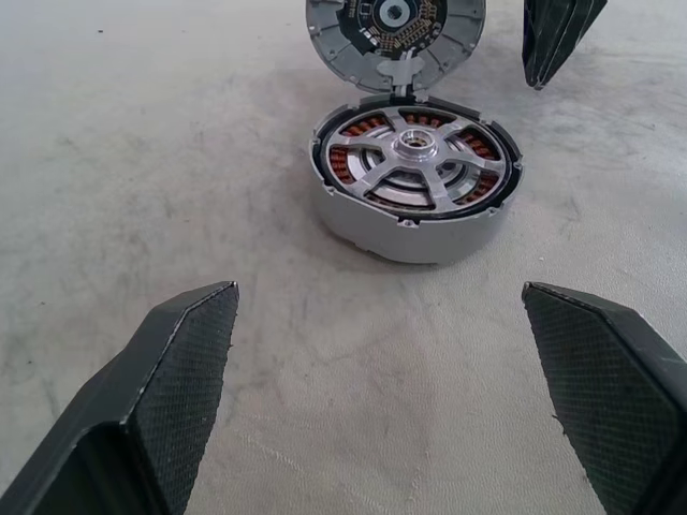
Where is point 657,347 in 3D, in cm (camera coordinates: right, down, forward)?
(5.1, 1.4, 6.7)

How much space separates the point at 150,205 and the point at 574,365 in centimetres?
17.6

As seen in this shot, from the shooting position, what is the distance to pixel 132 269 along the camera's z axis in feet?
0.549

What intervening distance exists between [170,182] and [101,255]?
4.8cm

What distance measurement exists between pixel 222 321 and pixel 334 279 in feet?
0.246

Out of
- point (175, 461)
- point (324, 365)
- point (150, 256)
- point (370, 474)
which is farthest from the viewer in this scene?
point (150, 256)

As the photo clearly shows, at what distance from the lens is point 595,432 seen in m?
0.075

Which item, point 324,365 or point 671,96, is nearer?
point 324,365

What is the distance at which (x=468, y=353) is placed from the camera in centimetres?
15.0

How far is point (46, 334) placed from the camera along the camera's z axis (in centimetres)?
14.9

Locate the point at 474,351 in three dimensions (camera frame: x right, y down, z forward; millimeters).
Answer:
(47, 33, 150)

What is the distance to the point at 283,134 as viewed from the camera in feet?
0.743

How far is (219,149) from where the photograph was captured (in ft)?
0.710

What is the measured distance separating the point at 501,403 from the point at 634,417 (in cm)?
7.7

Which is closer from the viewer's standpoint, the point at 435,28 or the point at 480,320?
the point at 480,320

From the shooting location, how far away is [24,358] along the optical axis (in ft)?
0.468

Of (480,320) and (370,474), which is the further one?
(480,320)

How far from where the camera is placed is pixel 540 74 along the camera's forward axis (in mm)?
178

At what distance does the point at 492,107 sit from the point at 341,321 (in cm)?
17.5

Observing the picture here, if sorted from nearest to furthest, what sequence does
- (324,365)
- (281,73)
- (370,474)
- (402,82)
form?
(370,474) → (324,365) → (402,82) → (281,73)

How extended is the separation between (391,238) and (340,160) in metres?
0.042

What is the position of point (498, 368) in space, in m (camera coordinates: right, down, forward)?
(0.054, 0.038, 0.146)

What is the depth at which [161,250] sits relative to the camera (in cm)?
17.4
